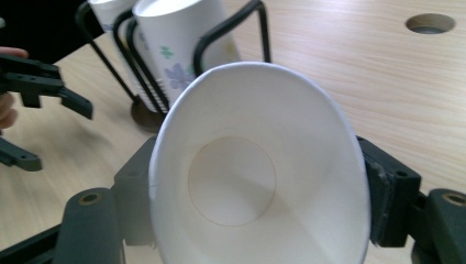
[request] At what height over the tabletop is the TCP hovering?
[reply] 3.8 in.
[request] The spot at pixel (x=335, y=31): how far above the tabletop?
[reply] 0.0 in.
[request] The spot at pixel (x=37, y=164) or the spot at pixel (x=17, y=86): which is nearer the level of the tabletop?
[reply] The spot at pixel (x=37, y=164).
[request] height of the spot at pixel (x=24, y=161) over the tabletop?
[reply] 2.3 in.
